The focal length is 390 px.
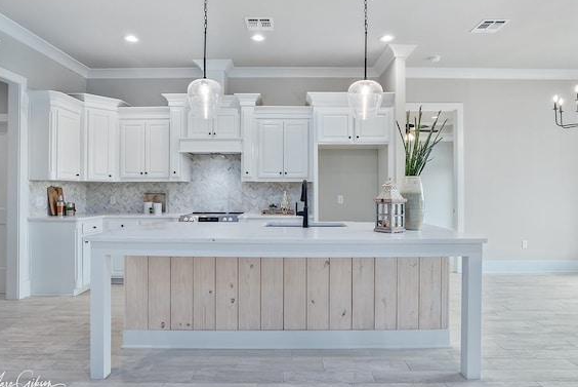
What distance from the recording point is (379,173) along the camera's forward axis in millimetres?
5237

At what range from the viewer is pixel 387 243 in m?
2.27

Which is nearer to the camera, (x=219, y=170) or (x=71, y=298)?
(x=71, y=298)

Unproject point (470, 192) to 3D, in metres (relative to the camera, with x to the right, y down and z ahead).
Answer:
(2.57, -0.02, 5.43)

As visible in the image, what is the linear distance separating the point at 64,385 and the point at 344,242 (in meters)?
1.85

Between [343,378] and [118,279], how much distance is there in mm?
3611

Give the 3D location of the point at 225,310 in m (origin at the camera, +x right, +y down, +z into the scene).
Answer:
(-0.46, 0.86, 2.83)

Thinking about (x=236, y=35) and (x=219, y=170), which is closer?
(x=236, y=35)

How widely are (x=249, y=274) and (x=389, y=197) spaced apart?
1.16 meters

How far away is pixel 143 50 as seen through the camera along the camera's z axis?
4.70m

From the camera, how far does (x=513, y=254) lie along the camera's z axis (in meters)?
5.46

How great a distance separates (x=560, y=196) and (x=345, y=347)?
14.7 ft

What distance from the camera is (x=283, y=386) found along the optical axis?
7.48ft

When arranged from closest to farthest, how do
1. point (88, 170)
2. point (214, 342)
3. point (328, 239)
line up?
point (328, 239) → point (214, 342) → point (88, 170)

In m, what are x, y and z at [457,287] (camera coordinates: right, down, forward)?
(2.02, 1.13, 4.61)

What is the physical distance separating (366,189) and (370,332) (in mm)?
2765

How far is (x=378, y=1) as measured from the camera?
3.46m

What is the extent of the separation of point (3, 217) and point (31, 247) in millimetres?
618

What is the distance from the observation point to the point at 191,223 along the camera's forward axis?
3.12 metres

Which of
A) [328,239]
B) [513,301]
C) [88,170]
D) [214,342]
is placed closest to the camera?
[328,239]

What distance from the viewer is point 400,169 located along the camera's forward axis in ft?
15.4

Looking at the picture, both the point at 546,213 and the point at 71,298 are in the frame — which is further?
the point at 546,213

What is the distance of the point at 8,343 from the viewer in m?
2.95
